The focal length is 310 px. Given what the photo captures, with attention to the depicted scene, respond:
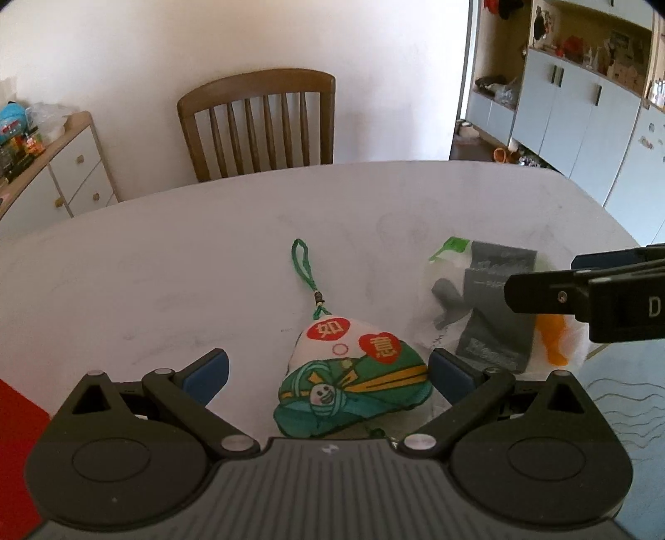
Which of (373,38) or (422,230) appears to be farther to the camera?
(373,38)

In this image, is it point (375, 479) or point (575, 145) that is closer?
point (375, 479)

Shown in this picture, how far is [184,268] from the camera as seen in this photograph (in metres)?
0.233

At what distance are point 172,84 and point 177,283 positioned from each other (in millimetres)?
812

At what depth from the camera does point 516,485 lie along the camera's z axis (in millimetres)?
40

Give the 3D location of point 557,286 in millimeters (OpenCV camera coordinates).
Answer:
(96, 4, 105)

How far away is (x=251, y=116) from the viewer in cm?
79.1

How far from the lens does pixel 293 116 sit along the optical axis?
82.5 centimetres

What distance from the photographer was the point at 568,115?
4.388 ft

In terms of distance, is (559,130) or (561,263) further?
(559,130)

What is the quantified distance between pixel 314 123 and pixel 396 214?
703 millimetres

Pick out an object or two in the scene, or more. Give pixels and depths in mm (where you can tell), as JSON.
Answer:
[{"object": "white table", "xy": [166, 266], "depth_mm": 235}, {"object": "wooden chair", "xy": [259, 83], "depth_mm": 715}, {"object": "red box", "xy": [20, 448]}, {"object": "blue patterned mat", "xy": [623, 398]}, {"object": "bag", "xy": [490, 307], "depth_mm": 152}]

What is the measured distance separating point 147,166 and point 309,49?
0.627 metres

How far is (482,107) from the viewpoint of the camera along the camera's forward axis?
211.8 cm

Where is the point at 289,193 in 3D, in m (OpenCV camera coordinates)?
(-0.040, -0.082, 0.299)

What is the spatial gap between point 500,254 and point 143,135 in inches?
39.72

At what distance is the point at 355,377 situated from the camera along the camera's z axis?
132 millimetres

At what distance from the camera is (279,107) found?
79.8cm
